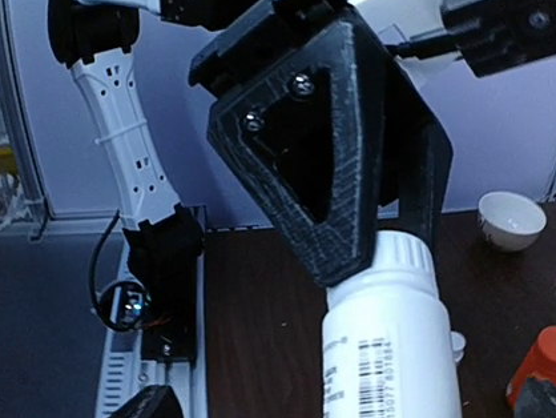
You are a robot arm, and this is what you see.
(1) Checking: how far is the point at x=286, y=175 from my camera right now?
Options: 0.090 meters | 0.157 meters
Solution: 0.157 meters
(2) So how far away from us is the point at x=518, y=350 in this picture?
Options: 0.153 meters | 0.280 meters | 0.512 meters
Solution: 0.512 meters
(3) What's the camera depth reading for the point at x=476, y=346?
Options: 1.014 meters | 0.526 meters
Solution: 0.526 meters
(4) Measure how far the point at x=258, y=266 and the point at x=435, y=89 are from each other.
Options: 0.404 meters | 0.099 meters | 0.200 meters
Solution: 0.404 meters
